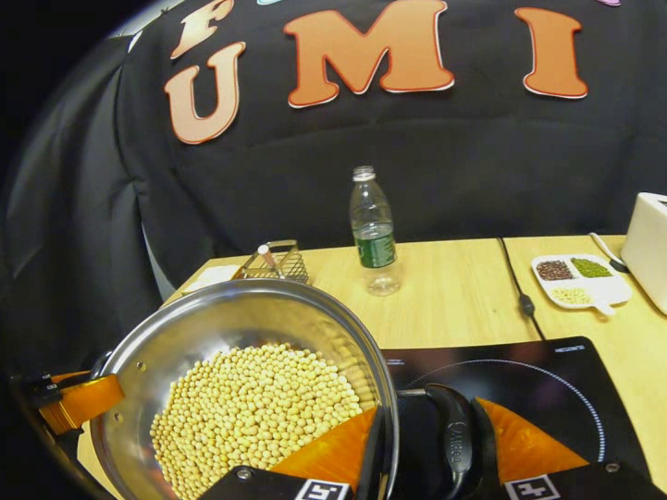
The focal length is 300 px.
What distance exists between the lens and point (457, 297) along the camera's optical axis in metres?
0.47

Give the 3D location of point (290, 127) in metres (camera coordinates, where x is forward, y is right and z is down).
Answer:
(0.684, -0.126, -0.343)

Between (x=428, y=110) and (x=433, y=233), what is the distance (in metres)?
0.35

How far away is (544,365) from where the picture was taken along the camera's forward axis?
22.9 cm

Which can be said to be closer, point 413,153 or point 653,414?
point 653,414

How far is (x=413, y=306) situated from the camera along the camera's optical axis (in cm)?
48.2

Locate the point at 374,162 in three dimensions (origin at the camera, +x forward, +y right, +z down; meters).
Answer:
(0.683, 0.087, -0.240)

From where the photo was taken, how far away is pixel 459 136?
597 mm

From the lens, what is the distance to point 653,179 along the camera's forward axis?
0.43m

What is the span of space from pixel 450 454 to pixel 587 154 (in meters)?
0.79

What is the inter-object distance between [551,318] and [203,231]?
0.98 meters

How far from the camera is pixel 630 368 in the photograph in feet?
0.67

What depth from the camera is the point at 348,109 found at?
2.075 ft

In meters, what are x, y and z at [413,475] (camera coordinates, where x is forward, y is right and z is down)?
(0.144, 0.041, 0.176)

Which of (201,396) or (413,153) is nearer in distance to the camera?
(201,396)

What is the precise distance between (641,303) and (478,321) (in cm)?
30.5

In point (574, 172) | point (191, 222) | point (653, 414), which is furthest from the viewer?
point (191, 222)

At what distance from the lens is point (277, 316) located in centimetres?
25.3

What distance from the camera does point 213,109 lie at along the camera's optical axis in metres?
0.70

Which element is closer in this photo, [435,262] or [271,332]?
[271,332]

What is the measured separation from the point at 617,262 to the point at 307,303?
1.981ft

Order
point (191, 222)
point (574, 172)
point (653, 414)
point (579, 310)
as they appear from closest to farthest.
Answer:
point (653, 414), point (579, 310), point (574, 172), point (191, 222)

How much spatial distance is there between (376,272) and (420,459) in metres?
0.38
